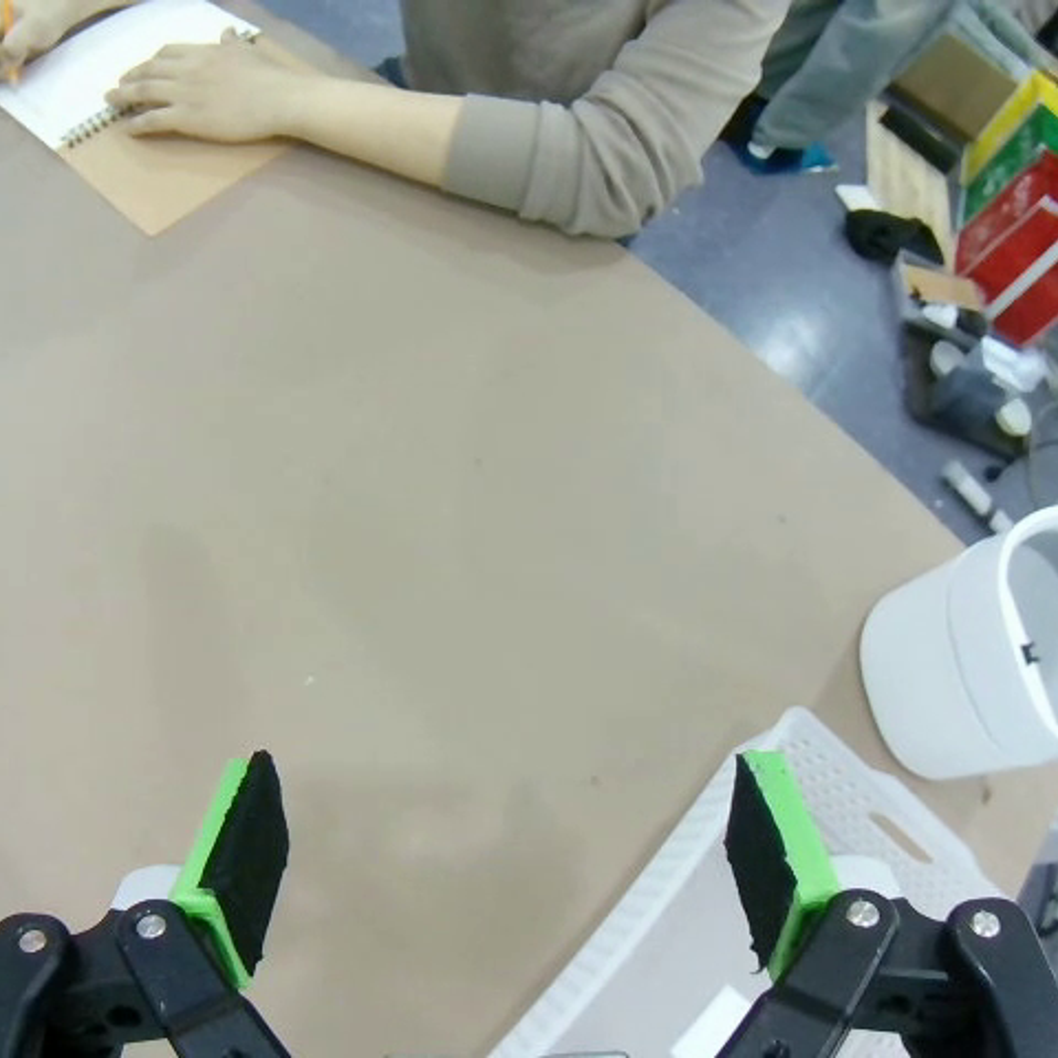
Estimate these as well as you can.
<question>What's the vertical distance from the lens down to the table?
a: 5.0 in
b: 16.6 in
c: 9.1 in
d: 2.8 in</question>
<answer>b</answer>
